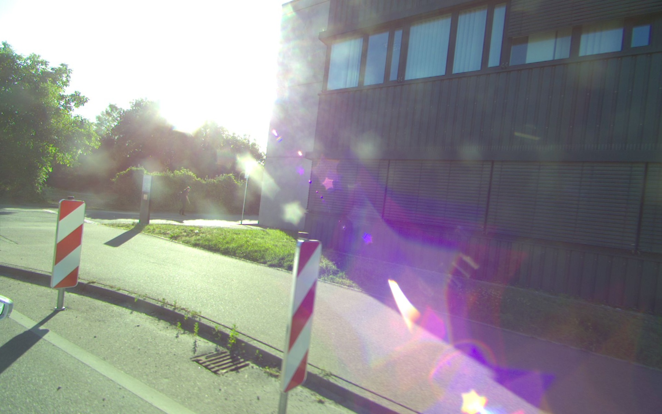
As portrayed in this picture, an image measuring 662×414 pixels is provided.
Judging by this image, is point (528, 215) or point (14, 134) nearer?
point (528, 215)

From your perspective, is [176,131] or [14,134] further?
[176,131]

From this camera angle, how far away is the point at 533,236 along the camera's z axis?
22.6 ft

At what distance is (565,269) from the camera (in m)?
6.64

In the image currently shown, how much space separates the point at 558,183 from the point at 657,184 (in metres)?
1.43

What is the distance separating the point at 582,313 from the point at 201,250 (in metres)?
8.45

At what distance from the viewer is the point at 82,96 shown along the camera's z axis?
22552 mm

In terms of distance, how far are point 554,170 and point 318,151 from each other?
19.8ft

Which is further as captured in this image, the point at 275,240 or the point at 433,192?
the point at 275,240

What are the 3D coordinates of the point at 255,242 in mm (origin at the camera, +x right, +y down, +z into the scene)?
(-2175, 696, 9617)

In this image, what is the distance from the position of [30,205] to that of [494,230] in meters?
22.0

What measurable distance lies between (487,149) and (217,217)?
1968cm

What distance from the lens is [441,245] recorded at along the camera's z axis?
8.06 metres

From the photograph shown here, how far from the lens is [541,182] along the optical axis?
6860 mm

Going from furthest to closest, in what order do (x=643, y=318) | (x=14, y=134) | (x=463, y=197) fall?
(x=14, y=134)
(x=463, y=197)
(x=643, y=318)

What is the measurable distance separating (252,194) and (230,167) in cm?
1675

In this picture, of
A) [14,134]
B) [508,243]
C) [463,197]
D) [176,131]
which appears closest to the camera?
[508,243]

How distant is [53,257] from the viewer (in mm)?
6576

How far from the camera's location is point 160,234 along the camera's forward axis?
36.5ft

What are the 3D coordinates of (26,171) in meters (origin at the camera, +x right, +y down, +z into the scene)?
(-16.07, -2.26, 17.84)

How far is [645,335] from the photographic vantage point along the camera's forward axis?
15.9 feet

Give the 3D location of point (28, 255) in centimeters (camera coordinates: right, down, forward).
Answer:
(-579, 72, 648)

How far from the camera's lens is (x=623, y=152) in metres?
6.12
